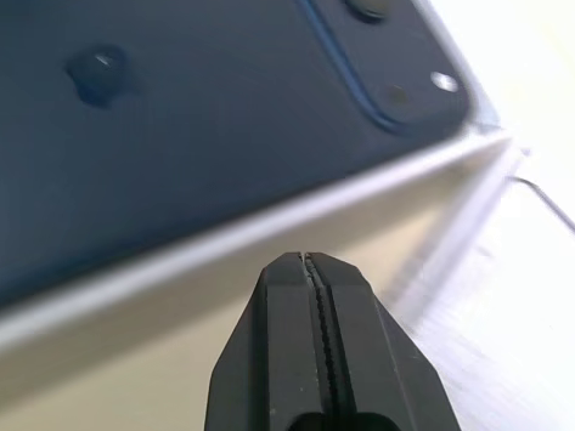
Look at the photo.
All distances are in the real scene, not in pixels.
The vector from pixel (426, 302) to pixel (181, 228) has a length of 81 mm.
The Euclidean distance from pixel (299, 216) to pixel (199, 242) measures 27 mm.
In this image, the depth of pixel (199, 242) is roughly 106 mm.
